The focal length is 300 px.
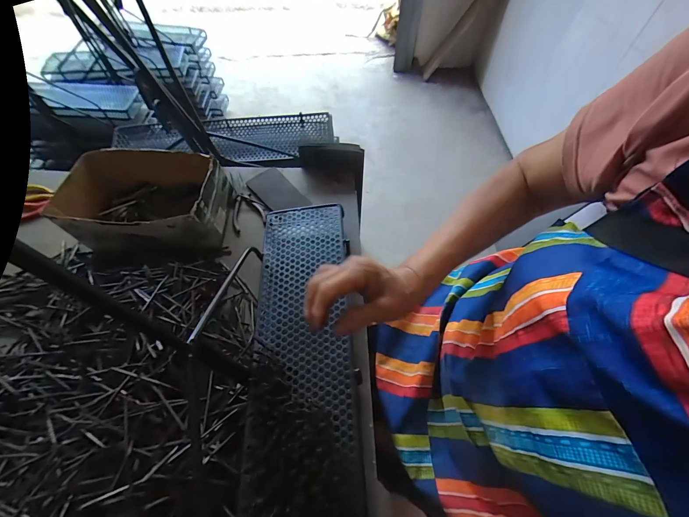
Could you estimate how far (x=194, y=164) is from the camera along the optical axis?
0.636 meters

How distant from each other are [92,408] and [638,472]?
0.549 m

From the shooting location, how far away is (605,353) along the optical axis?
171 mm

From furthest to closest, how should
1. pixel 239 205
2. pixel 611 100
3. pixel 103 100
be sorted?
pixel 103 100 → pixel 239 205 → pixel 611 100

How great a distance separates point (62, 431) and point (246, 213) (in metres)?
0.462

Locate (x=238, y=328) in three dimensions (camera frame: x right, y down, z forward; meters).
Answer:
(-0.186, 0.122, 0.521)

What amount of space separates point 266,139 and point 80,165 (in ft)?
1.422

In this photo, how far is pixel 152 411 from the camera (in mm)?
387

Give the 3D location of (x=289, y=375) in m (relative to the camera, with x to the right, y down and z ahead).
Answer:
(-0.075, 0.161, 0.407)

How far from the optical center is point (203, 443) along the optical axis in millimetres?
389

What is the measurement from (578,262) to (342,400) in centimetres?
30.2

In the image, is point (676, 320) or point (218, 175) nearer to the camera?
point (676, 320)

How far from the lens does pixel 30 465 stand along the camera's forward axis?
0.364 metres

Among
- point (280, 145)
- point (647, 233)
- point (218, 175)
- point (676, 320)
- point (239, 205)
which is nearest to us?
point (676, 320)

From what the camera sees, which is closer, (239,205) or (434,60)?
(239,205)

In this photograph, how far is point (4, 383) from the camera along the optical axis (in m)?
0.431

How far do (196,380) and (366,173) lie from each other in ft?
4.180

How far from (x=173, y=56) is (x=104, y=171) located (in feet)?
4.044

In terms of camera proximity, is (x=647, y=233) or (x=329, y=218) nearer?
(x=647, y=233)

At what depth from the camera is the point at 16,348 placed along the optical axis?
504 millimetres

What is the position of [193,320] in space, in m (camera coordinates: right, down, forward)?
(-0.232, 0.095, 0.458)

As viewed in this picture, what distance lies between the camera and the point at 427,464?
0.415 m

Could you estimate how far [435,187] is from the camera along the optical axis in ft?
5.204
